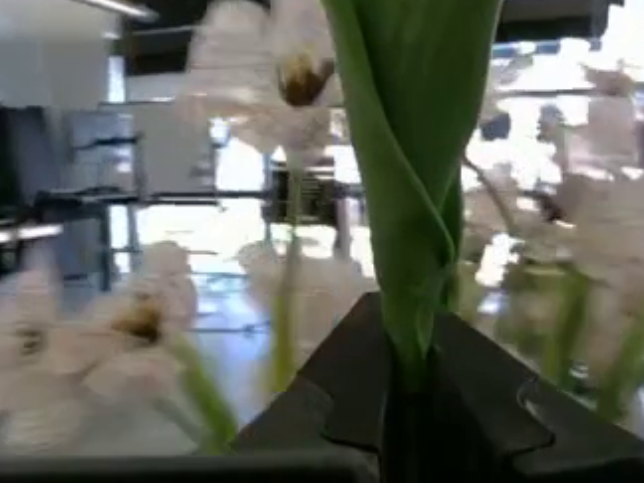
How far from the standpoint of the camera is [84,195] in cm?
369.5

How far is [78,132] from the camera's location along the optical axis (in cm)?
372.1

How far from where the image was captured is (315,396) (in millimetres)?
71

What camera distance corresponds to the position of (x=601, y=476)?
41 millimetres

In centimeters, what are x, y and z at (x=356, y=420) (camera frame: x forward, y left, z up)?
(6.5, -0.4, -1.8)

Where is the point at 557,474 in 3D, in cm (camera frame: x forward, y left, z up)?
(4.9, -1.8, -1.8)

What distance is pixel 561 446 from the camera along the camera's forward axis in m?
0.06

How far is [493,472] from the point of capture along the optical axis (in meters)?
0.06

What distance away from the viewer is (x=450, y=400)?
0.245ft

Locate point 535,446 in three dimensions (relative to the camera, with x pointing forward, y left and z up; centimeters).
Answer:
(5.9, -2.0, -1.9)

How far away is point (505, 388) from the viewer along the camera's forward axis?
7.1 centimetres

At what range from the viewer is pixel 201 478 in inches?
1.42
